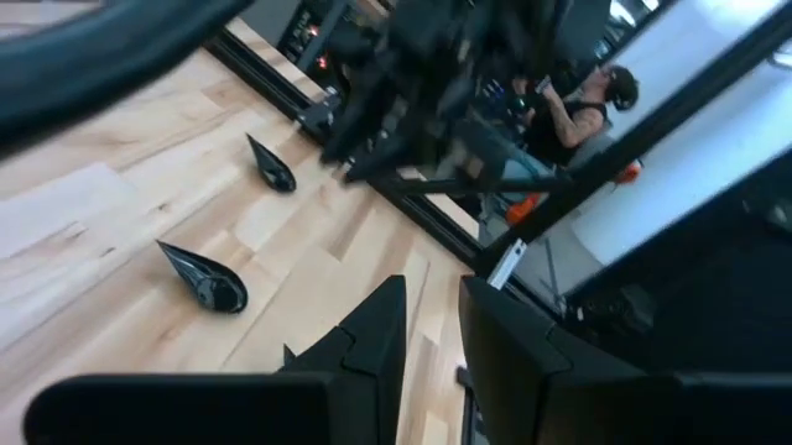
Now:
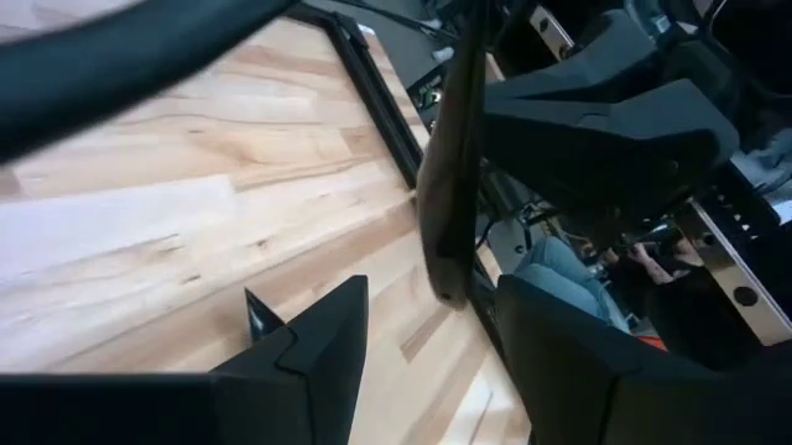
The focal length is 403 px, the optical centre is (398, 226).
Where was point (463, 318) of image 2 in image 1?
[382, 212]
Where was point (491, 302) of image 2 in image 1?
[404, 191]
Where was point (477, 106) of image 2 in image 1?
moved
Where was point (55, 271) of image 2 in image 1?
out of view
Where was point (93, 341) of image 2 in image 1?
[40, 319]
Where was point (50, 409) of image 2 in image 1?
on the gripper
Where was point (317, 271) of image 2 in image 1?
[225, 214]
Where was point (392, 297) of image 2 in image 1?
[307, 214]
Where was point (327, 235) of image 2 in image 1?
[223, 183]
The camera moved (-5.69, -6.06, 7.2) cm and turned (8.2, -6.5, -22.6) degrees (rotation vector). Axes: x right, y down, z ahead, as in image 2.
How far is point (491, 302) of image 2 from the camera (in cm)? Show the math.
In image 1: (404, 191)
Lens distortion: small
Without the rotation = (404, 191) rotated by (-8.2, 6.5, 22.6) degrees = (451, 261)
Parallax in y = 261 − 302 = -41 px
Pixels from centre = 261 − 226 = 35 px
Depth = (focal length × move down − pixels from centre × move ahead) / parallax = (403 × (-6.06) − 35 × 7.2) / (-41) = (-2442.18 − 252) / (-41) = -2694.18 / (-41) = 65.7 cm
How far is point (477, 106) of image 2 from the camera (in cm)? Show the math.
In image 1: it moved, so can't triangulate
Depth ≈ 10.7 cm
